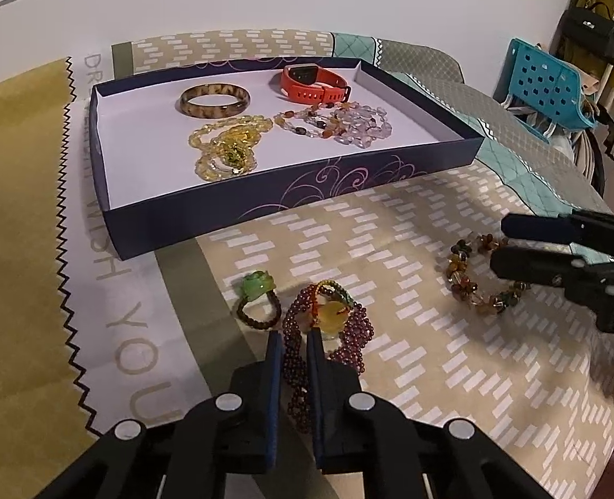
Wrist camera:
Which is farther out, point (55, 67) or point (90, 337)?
point (55, 67)
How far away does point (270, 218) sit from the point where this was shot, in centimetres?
around 17.8 cm
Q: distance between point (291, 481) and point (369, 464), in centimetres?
around 4.9 cm
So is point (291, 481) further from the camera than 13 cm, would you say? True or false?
false
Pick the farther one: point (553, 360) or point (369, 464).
point (553, 360)
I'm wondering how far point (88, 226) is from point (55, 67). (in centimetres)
around 24.2 cm
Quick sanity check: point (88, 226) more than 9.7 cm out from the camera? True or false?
true
